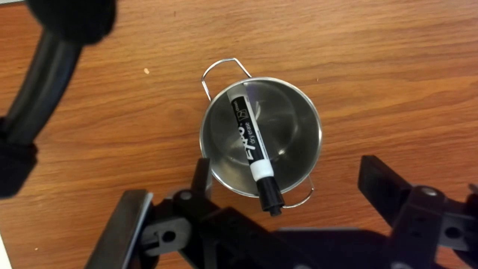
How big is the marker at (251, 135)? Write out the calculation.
Physical size ≈ 11.7 cm
Edge pixels: (236, 86), (276, 215)
Size in pixels = √((276 - 236)² + (215 - 86)²) = 135 px
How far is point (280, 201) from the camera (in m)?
0.207
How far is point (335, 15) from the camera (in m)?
0.262
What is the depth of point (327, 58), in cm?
27.0
